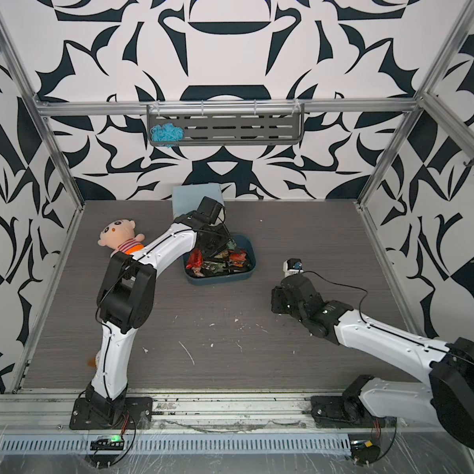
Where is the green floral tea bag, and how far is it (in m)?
(222, 267), 0.969 m
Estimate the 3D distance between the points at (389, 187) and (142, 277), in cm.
100.4
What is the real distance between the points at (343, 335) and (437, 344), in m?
0.150
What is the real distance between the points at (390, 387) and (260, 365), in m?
0.318
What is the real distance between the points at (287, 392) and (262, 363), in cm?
9.2
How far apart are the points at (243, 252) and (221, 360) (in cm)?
36.5
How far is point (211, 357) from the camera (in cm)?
84.8
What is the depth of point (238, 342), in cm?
86.9
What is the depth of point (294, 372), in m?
0.822
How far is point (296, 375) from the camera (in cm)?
82.5
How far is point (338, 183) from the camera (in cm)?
120.0
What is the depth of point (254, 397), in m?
0.784
